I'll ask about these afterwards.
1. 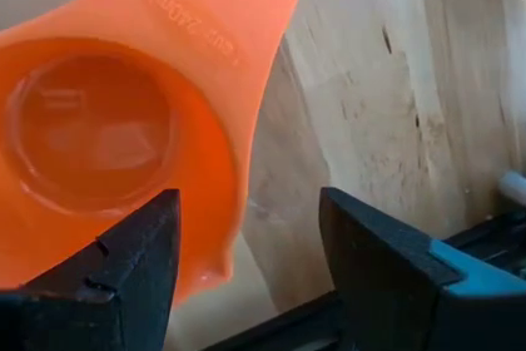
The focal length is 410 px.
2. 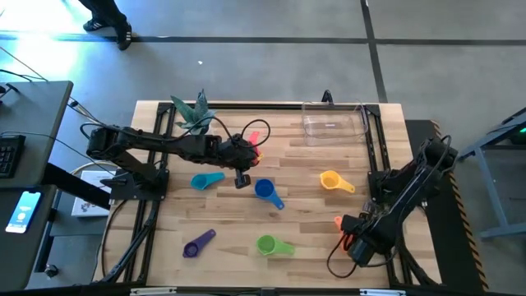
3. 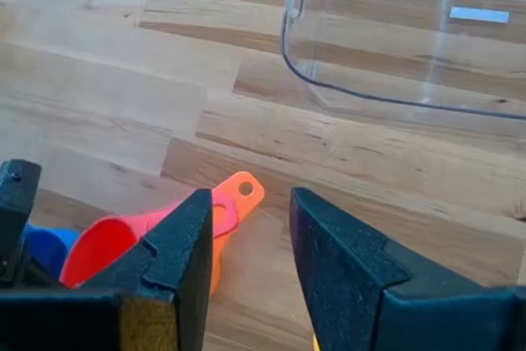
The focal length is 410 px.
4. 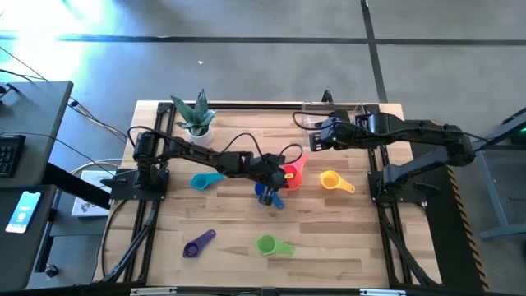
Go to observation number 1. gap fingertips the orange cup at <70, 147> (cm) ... 7.0
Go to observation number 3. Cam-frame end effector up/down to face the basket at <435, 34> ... up
